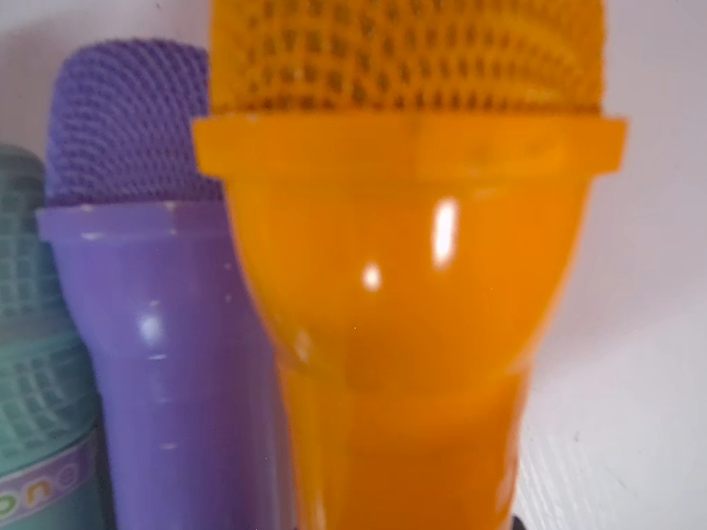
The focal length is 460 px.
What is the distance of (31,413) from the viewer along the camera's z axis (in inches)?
3.80

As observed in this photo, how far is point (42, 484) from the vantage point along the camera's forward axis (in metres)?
0.098

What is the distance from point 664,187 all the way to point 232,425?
0.138 m

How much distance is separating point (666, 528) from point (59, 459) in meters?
0.170

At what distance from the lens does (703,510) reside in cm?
13.5

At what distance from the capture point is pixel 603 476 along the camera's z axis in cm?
13.4

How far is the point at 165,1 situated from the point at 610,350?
0.155 meters

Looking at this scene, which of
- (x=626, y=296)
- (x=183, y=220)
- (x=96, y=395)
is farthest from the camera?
(x=626, y=296)

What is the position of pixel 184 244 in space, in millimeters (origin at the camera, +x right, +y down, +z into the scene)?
(-30, -3, 86)

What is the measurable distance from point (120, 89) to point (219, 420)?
6.1 cm

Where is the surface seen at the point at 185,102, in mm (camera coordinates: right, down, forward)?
(-32, -29, 93)

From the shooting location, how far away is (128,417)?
0.091m

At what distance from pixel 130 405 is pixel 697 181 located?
0.539 ft

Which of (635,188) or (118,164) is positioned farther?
(635,188)

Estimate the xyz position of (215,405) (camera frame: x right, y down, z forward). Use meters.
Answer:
(-0.026, 0.026, 0.091)

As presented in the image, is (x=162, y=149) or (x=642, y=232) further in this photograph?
(x=642, y=232)

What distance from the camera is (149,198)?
3.43 inches

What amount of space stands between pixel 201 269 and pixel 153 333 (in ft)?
0.045

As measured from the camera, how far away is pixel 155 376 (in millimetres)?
89

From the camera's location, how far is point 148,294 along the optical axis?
86 millimetres

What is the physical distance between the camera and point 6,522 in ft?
0.313

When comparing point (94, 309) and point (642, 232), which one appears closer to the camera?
point (94, 309)

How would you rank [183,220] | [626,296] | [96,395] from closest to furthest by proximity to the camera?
[183,220] → [96,395] → [626,296]
